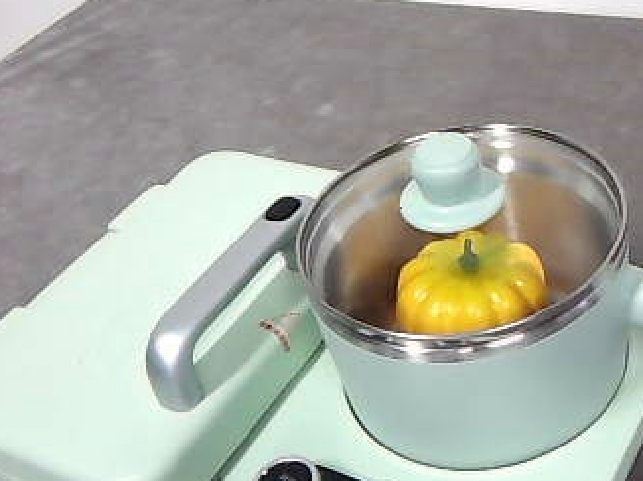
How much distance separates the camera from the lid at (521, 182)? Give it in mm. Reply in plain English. The lid at (521, 182) has a depth from the camera of 460 millimetres.
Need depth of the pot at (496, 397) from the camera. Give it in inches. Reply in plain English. The z-distance from the camera to the pot at (496, 397) is 15.6 inches.
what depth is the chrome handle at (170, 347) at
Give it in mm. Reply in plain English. The camera sees the chrome handle at (170, 347) at a depth of 433 millimetres.
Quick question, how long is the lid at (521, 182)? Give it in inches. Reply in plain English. Based on the photo, the length of the lid at (521, 182) is estimated at 6.1 inches.
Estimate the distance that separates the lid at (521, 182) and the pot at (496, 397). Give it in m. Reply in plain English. The lid at (521, 182) and the pot at (496, 397) sit about 0.127 metres from each other.
